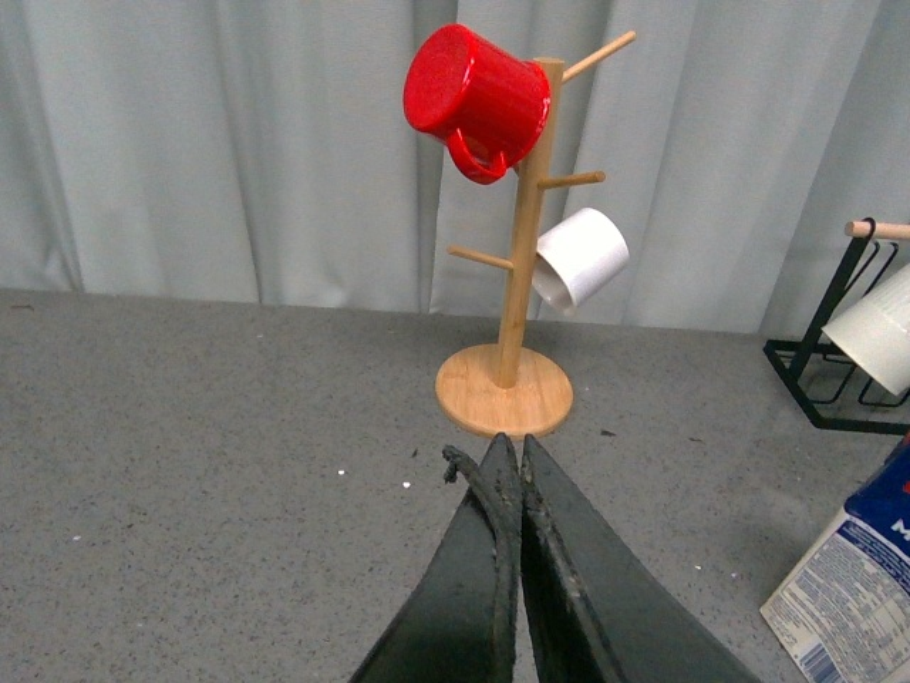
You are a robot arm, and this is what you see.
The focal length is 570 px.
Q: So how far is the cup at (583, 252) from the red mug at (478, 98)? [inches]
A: ~6.7 inches
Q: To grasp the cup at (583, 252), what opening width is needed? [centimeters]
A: 6.3 centimeters or so.
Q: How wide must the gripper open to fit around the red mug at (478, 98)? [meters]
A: That'd be about 0.092 meters.
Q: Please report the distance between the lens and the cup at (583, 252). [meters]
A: Roughly 0.458 meters.
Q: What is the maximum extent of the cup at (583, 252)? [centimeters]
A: Best guess, 9.1 centimeters.
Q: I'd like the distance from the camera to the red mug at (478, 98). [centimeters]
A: It's about 33.2 centimeters away.
